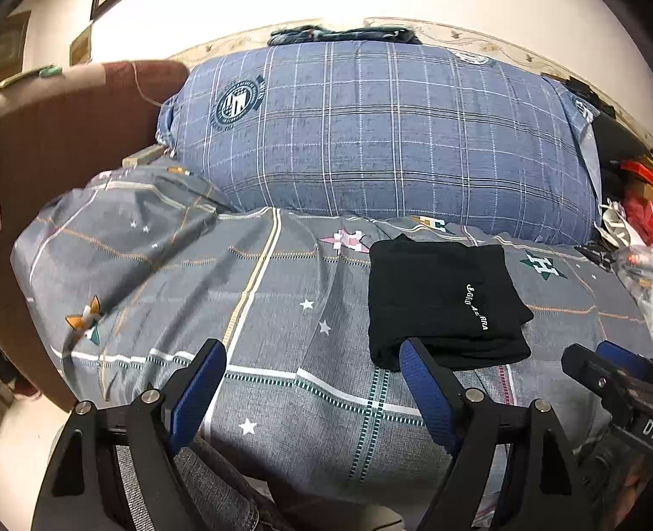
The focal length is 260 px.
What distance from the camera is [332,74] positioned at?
0.49 metres

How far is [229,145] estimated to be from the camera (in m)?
0.57

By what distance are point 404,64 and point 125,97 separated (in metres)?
0.75

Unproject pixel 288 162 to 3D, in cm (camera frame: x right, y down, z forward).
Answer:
(-8.3, -23.1, 56.0)

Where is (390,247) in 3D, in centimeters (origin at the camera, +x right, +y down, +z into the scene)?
(8.3, -2.3, 33.6)

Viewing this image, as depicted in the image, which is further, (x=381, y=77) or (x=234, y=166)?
(x=234, y=166)

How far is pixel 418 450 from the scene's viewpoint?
165mm

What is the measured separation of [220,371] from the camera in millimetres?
101

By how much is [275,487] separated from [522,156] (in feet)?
2.33

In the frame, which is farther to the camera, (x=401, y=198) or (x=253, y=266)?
(x=401, y=198)

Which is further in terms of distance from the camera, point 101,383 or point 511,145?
point 511,145

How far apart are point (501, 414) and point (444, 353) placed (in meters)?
0.17

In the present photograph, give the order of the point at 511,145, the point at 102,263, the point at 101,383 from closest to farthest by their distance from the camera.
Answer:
the point at 101,383 → the point at 102,263 → the point at 511,145

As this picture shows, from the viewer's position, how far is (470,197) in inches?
19.77

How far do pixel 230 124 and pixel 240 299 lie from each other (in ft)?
1.58

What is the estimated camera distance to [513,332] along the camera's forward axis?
0.22m

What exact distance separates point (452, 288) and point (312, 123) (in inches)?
18.27

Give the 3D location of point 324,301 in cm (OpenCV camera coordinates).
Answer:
(-0.2, 4.2, 31.0)

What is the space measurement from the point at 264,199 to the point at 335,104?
0.28 meters

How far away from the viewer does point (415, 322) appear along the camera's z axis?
231 mm

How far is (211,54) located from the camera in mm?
679

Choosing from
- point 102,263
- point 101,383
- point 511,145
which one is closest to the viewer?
point 101,383

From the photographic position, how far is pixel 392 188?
536 millimetres
